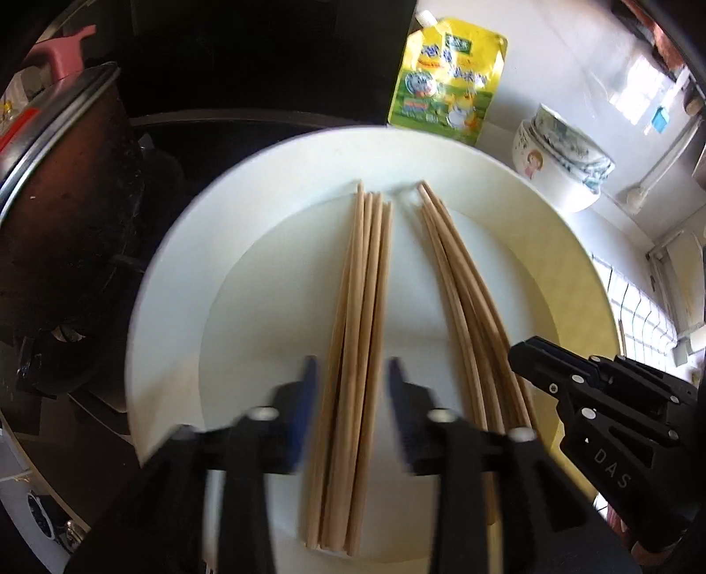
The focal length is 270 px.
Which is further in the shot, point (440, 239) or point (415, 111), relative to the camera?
point (415, 111)

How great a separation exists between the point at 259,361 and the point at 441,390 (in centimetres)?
10.8

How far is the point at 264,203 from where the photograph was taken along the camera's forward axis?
0.16m

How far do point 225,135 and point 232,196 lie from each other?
20.8 cm

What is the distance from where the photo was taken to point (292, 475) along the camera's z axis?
119mm

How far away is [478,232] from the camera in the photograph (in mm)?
202

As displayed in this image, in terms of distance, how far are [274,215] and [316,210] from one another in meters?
0.03

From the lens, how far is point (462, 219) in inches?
8.02

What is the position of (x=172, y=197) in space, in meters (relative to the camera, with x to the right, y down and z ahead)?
(-0.132, -0.072, 0.157)

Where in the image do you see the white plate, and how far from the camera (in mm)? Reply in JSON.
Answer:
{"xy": [176, 273], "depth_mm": 112}

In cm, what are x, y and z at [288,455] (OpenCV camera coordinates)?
(-2.0, 4.9, 7.1)

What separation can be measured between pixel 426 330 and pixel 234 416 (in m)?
0.12

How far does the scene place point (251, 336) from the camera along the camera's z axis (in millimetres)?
147

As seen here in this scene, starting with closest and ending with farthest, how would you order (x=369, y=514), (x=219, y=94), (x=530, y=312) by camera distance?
(x=369, y=514) < (x=530, y=312) < (x=219, y=94)

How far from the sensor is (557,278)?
173 mm

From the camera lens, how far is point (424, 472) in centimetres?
6.9

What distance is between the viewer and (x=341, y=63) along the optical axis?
0.676 ft

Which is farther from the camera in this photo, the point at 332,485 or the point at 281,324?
the point at 281,324
